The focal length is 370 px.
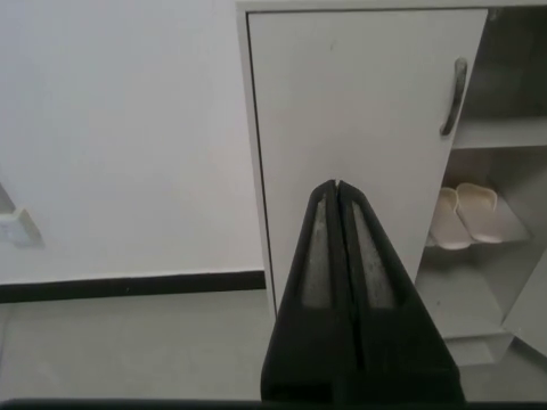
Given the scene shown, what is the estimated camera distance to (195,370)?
33.11 inches

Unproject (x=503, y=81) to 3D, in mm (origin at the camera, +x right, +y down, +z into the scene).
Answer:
(418, -226, 647)

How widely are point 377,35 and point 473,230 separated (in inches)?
16.88

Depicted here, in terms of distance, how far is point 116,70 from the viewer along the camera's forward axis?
0.64 meters

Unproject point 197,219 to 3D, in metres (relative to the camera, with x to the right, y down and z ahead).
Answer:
(-0.165, 0.031, 0.842)

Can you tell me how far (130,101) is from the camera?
2.217 feet

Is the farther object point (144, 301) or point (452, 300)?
point (144, 301)

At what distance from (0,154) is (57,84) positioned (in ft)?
0.65

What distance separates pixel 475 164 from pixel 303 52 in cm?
56.3

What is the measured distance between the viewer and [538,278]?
0.59 metres

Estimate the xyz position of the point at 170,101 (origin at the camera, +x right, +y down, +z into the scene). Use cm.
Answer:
(-17.8, -18.0, 67.4)

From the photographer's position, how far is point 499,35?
60.3cm

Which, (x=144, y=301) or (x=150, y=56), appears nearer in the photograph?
(x=150, y=56)

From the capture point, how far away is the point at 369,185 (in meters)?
0.46

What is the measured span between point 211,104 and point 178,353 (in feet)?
1.85

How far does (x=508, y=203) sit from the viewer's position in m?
0.70

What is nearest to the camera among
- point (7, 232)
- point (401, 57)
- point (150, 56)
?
point (401, 57)

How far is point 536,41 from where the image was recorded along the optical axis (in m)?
0.60

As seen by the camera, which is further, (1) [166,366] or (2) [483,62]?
(1) [166,366]

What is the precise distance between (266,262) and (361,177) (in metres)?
0.19

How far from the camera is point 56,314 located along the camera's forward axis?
0.97 m

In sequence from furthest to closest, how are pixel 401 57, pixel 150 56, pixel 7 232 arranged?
pixel 7 232
pixel 150 56
pixel 401 57

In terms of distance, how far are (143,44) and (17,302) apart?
2.499ft
